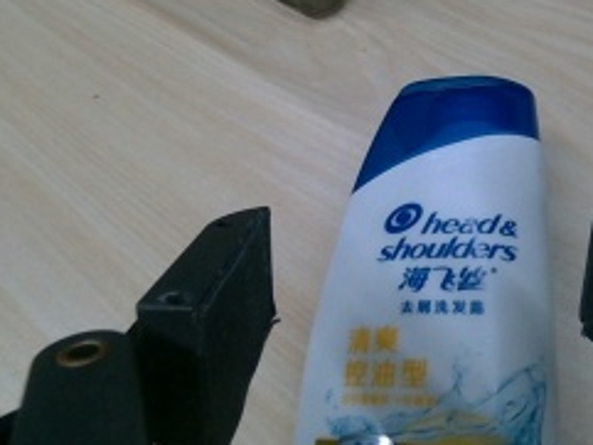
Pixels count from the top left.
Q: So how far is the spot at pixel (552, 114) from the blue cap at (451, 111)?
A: 5.5 centimeters.
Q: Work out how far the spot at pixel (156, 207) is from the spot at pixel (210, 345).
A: 12.6 centimeters.
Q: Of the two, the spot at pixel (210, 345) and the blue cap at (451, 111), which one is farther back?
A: The blue cap at (451, 111).
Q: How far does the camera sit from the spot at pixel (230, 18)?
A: 22.6 centimeters.
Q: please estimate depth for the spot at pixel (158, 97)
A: 21.4 centimeters.
